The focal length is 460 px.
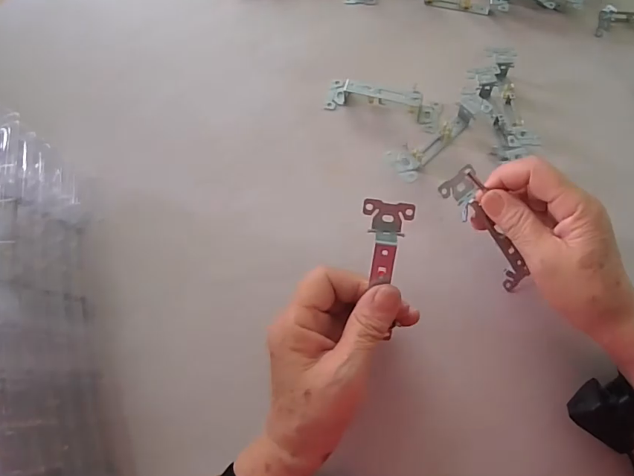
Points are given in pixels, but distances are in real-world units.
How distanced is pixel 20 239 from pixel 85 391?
0.434 ft

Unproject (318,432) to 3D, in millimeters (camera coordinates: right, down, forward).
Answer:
(0, 119, 265)

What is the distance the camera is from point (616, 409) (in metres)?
0.262

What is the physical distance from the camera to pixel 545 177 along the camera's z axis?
0.901 ft

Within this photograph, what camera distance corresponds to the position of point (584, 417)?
0.905 feet

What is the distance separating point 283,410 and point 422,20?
1.273ft

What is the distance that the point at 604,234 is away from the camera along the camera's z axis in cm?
25.3

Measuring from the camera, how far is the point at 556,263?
262mm

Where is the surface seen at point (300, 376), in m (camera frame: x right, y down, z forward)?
(-0.010, 0.083, 0.266)

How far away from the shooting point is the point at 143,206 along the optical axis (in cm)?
42.7

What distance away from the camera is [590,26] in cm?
39.9

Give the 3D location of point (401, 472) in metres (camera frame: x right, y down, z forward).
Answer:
(0.066, 0.188, 0.330)

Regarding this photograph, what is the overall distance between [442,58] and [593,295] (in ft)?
0.888

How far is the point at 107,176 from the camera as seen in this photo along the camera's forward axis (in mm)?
440

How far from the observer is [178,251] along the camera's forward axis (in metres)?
0.409
